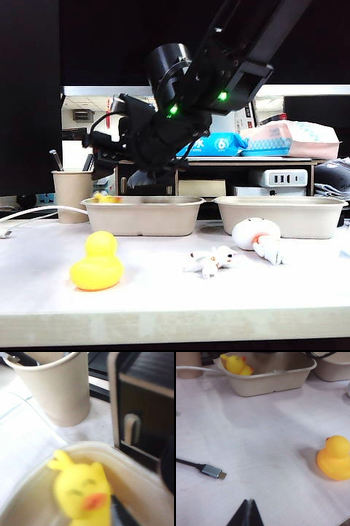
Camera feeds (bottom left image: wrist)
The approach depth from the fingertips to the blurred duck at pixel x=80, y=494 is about 26 millimetres.
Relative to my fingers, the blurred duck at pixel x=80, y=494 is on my right.
